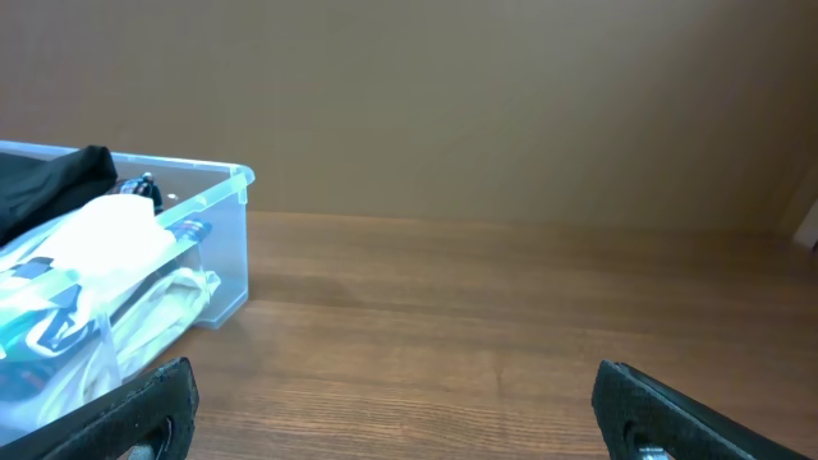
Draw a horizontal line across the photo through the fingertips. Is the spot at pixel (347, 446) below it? yes
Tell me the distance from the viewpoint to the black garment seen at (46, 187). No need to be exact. approximately 14 inches
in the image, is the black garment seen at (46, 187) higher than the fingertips yes
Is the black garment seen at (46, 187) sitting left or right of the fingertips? left
